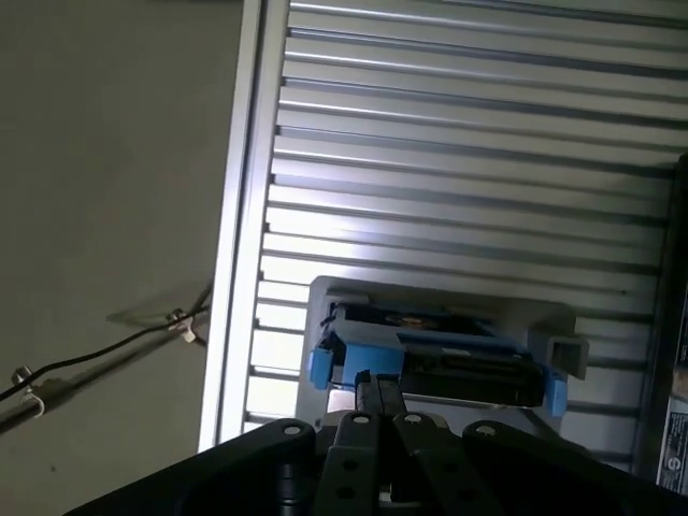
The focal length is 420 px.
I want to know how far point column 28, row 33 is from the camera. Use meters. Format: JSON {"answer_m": 1.153}
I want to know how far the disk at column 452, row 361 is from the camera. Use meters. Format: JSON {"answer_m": 0.194}
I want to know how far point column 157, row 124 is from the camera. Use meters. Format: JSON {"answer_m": 1.142}
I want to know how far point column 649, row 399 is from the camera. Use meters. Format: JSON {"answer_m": 0.336}
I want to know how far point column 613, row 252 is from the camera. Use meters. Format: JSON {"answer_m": 0.341}
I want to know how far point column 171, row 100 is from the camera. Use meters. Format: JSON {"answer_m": 1.138}
